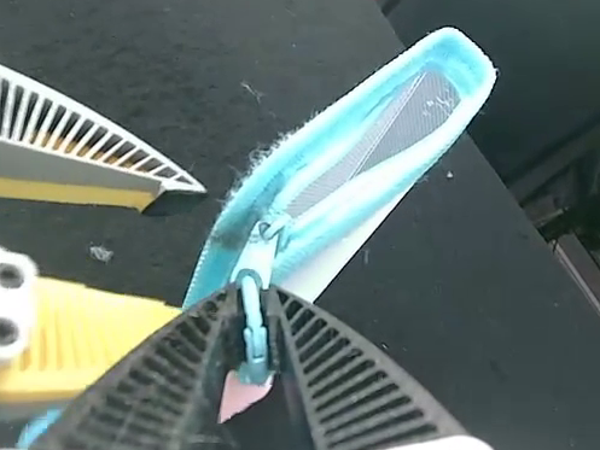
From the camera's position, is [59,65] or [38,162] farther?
[59,65]

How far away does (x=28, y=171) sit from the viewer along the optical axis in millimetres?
169

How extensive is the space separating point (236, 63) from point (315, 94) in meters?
0.070

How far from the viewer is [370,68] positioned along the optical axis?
493 mm

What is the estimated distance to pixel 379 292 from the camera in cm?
38.8

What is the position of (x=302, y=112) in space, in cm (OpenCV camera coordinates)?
(0.2, -9.0, 43.8)

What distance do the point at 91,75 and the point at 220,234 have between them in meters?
0.267

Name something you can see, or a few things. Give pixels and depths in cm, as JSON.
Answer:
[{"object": "slider", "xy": [268, 238], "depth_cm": 16.0}]

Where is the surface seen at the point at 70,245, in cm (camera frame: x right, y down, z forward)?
(-13.5, 1.2, 32.1)

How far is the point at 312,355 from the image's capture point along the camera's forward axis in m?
0.105

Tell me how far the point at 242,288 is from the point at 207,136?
27.5cm

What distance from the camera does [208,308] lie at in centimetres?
12.1

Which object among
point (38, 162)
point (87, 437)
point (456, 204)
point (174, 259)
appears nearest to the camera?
point (87, 437)

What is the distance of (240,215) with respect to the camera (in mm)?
162

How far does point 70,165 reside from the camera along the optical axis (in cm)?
17.5

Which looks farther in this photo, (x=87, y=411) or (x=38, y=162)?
(x=38, y=162)

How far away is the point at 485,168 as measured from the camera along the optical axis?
1.603 ft

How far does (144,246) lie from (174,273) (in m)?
0.025
